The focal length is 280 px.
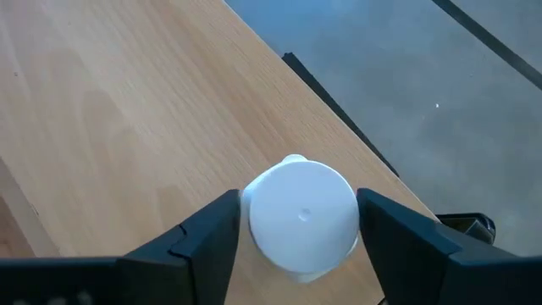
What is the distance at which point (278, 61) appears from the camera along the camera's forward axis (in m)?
0.21

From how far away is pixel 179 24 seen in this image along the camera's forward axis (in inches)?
8.46

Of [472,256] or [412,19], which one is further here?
[412,19]

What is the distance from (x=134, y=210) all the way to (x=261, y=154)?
0.09m

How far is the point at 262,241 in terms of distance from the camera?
91 millimetres

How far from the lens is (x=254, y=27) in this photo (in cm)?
137.7

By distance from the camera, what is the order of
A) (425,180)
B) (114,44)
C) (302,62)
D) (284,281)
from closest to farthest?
(284,281) → (114,44) → (425,180) → (302,62)

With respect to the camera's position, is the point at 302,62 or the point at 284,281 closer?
the point at 284,281

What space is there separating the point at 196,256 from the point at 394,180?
15.6 cm

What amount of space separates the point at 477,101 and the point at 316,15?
2.893 feet

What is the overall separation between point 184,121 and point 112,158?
5.4 centimetres

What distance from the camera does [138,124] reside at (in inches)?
7.59

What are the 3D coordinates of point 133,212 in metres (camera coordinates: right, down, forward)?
(-0.093, 0.038, 0.177)

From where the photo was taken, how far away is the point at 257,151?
18.8 centimetres

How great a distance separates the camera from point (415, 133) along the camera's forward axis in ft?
4.04

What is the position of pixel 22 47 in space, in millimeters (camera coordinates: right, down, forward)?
(-195, -82, 209)

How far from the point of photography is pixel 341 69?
131.5cm
